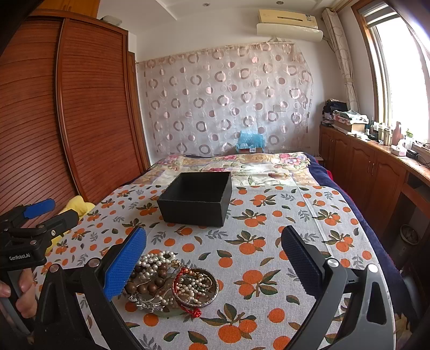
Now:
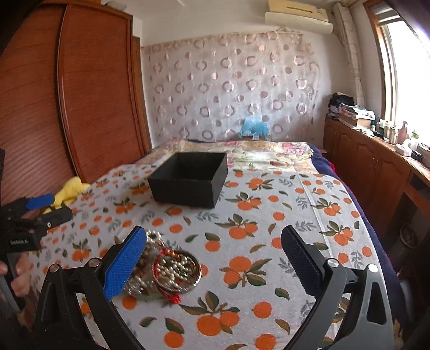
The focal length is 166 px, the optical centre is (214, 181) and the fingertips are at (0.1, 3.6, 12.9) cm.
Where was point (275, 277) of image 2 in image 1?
[285, 286]
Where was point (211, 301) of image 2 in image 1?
[229, 312]
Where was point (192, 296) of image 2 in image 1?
[211, 309]
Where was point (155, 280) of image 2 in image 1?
[176, 298]
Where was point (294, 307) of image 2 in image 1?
[305, 310]
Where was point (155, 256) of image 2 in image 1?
[174, 276]
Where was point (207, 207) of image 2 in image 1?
[216, 226]
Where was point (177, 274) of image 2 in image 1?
[196, 290]
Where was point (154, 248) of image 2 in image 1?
[171, 267]
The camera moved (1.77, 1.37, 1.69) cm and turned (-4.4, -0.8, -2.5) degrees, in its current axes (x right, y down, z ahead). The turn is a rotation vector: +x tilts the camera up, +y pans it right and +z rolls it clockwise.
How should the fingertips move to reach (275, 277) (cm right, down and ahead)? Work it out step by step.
Same point in image 1: (285, 286)
Lens distortion: too large to triangulate
Depth by eye ≈ 16.7 cm
Right of the camera ≈ 7.5 cm
Down from the camera ≈ 11.6 cm
From the fingertips = (right, down, depth) − fingertips = (7.5, 11.6, 16.7) − (0.1, 3.6, 12.9) = (7.4, 8.0, 3.8) cm
Between the fingers? no
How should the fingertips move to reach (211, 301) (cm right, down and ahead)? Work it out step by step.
Same point in image 1: (229, 312)
Lens distortion: too large to triangulate
Depth by eye ≈ 15.0 cm
Right of the camera ≈ -0.3 cm
Down from the camera ≈ 13.4 cm
From the fingertips = (right, down, depth) − fingertips = (-0.3, 13.4, 15.0) − (0.1, 3.6, 12.9) = (-0.4, 9.8, 2.1) cm
Between the fingers? no
